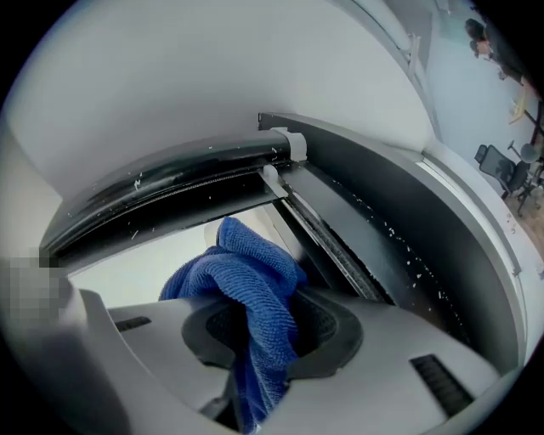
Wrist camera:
Operator: what depth is the spot at (x=181, y=187) at
Robot: approx. 7.9 cm
Operator: The spot at (x=206, y=301) and the blue cloth at (x=254, y=279): distance?
Robot: approx. 3.2 cm
Operator: From where this photo was taken, how far away is the blue cloth at (x=254, y=279)?
Robot: approx. 7.2 cm
Operator: Which one is less deep in the scene, the spot at (x=206, y=301) or the spot at (x=277, y=173)?
Robot: the spot at (x=206, y=301)
Operator: Give the depth of the spot at (x=308, y=208) relative to the camera.
Robot: approx. 7.9 cm
Operator: How far from the camera would you say the spot at (x=229, y=298) is?
Robot: approx. 7.1 cm
Operator: How far does the camera sit from the spot at (x=246, y=135)?
Robot: approx. 9.2 cm
